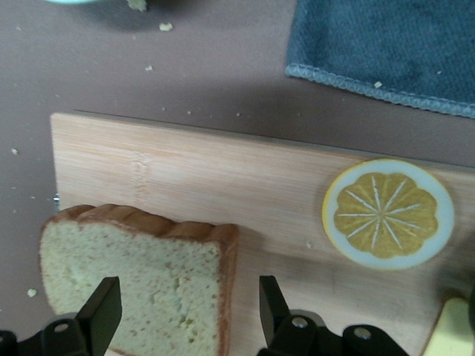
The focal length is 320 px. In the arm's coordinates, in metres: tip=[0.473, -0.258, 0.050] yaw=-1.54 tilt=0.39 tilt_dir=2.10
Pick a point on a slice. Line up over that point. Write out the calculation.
Slice: pixel (143, 285)
Going straight down, the gripper lands at: (205, 262)
Gap right in the picture ≈ -0.044 m
Gap up in the picture ≈ -0.027 m
Picture right, in the arm's axes = (cos(yaw), sin(yaw)) = (cos(-1.54), sin(-1.54)) = (0.031, -1.000)
Picture up, in the arm's axes = (-sin(yaw), cos(yaw)) = (1.000, 0.031)
Move = gap right × picture right + gap up × picture up = -0.044 × (0.031, -1.000) + (-0.027) × (1.000, 0.031) = (-0.028, 0.043) m
New position = tip + move = (0.473, -0.258) + (-0.028, 0.043) = (0.445, -0.215) m
Length of the move = √((-0.028)² + 0.043²) = 0.051 m
Already lined up (within 0.02 m)? 0.051 ≥ 0.02, so no
